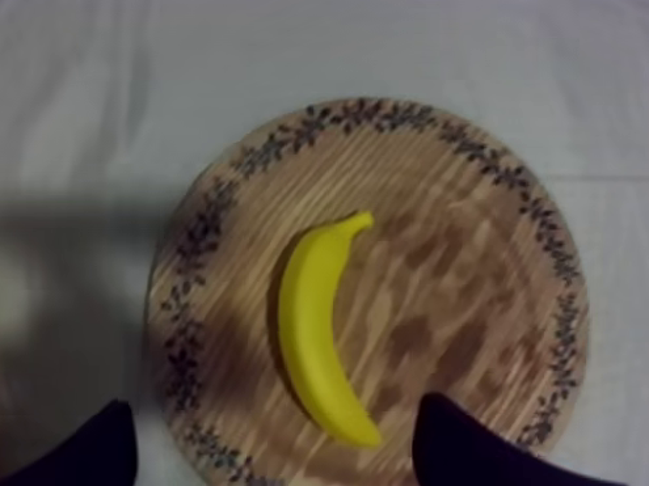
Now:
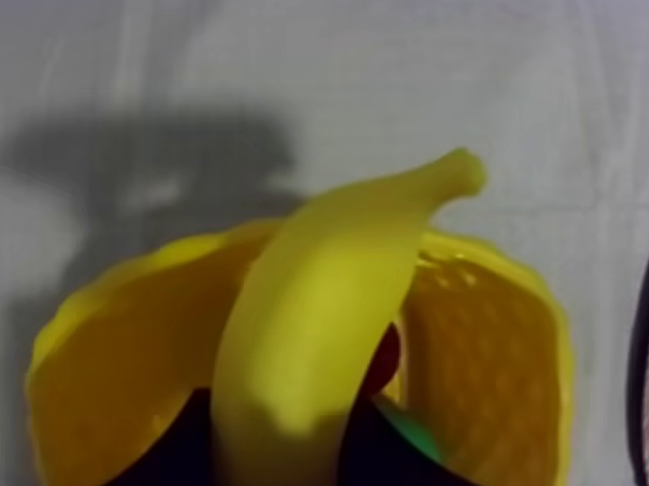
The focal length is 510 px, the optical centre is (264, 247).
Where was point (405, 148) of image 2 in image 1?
out of view
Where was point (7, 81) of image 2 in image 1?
out of view
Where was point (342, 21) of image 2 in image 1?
out of view
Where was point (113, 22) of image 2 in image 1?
out of view
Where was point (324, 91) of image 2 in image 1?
out of view
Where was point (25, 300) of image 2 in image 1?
out of view
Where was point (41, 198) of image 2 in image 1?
out of view
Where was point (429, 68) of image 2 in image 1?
out of view
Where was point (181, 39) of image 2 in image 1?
out of view
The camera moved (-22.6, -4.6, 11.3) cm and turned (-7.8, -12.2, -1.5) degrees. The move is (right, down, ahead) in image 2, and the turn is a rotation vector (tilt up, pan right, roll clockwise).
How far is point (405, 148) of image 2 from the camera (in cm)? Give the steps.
In image 1: out of view, so can't triangulate
Depth ≈ 26.9 cm
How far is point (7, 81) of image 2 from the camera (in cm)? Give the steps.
In image 1: out of view, so can't triangulate
Depth ≈ 28.9 cm
